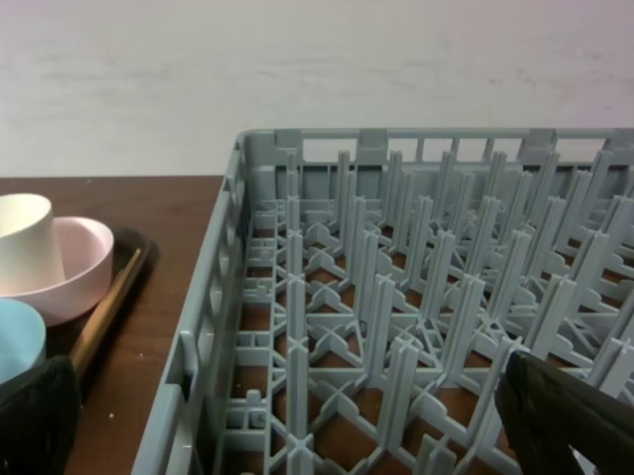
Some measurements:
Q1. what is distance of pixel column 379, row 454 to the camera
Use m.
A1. 0.249

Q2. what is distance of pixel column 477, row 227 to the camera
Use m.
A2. 0.407

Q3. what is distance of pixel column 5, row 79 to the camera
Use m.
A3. 0.523

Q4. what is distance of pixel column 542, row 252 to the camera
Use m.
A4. 0.410

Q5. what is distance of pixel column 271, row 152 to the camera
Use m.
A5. 0.480

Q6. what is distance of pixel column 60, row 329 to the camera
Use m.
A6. 0.326

